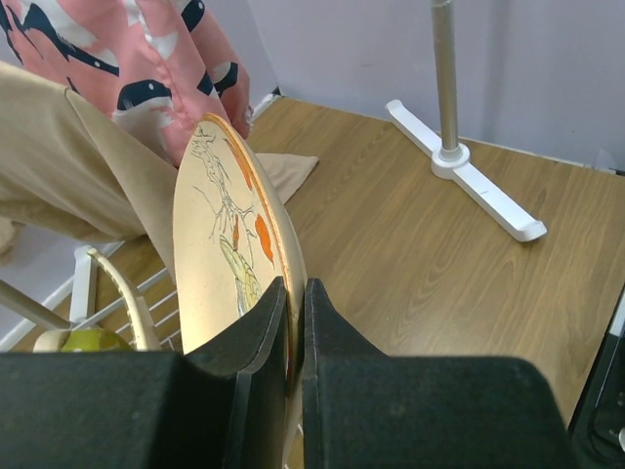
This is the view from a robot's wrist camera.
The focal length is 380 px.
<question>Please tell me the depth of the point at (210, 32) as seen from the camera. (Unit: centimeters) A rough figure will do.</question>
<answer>28 centimeters.</answer>
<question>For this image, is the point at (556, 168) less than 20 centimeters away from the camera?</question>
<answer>No.</answer>
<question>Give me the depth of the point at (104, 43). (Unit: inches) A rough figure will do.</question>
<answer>11 inches.</answer>
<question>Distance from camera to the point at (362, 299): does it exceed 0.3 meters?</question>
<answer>Yes.</answer>
